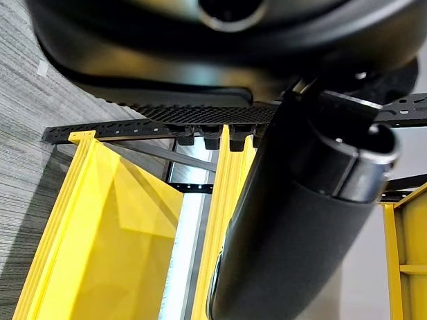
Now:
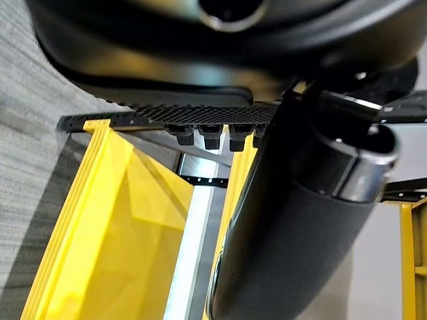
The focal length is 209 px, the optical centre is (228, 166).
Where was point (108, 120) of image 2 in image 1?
[94, 131]
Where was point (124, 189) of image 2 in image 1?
[112, 199]
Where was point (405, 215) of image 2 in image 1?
[388, 215]
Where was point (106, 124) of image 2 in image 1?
[91, 135]
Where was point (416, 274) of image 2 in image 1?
[401, 273]
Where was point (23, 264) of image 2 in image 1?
[9, 280]
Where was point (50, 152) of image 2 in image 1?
[35, 164]
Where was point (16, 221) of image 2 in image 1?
[0, 236]
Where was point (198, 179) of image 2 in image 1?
[188, 185]
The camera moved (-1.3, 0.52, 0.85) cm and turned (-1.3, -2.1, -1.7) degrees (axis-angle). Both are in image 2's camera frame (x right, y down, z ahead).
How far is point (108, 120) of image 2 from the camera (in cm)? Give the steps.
In image 1: (94, 131)
Lens distortion: small
With the camera's turn undone = (94, 131) rotated by (1.3, 2.1, 1.7) degrees = (105, 123)
Shift in x = 105 - 108 = -3 px, too small to triangulate
Depth by eye: about 52.3 cm
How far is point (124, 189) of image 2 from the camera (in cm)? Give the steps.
In image 1: (112, 199)
Lens distortion: small
With the camera's turn undone = (112, 199) rotated by (1.3, 2.1, 1.7) degrees = (121, 190)
Shift in x = 121 - 124 = -3 px, too small to triangulate
Depth by eye: about 57.1 cm
